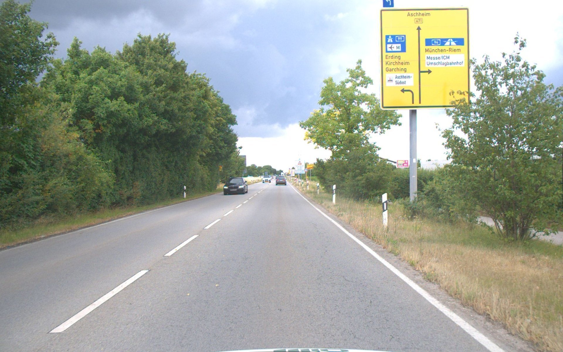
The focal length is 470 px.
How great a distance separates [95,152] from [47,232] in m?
6.75

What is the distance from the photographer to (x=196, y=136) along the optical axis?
3468 cm

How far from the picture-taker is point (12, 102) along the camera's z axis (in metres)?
12.6

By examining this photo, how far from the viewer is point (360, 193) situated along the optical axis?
2478 centimetres

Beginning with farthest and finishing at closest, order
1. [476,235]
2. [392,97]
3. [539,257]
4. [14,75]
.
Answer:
[392,97] > [14,75] > [476,235] > [539,257]

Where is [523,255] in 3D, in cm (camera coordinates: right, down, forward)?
(415, 137, 829)

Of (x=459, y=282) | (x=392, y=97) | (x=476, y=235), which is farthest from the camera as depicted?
(x=392, y=97)

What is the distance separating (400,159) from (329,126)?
575 inches

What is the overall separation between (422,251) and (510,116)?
10.8 feet

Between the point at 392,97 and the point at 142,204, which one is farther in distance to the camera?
the point at 142,204

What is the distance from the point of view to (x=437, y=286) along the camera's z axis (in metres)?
6.55

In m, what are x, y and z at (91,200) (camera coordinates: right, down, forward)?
(-7.36, 1.00, 17.91)

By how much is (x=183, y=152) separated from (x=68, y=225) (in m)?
18.6

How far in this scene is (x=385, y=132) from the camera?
28518 mm

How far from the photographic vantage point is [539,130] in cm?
860

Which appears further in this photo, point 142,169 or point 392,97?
point 142,169

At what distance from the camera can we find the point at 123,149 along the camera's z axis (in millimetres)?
23817

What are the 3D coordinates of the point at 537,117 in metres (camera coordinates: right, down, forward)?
(5.01, -1.06, 9.45)

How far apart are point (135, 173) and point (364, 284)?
2111 cm

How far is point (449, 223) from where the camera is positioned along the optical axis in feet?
43.6

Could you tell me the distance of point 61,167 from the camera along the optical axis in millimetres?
16738

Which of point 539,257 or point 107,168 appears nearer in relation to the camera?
point 539,257

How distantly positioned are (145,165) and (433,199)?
16.9 metres
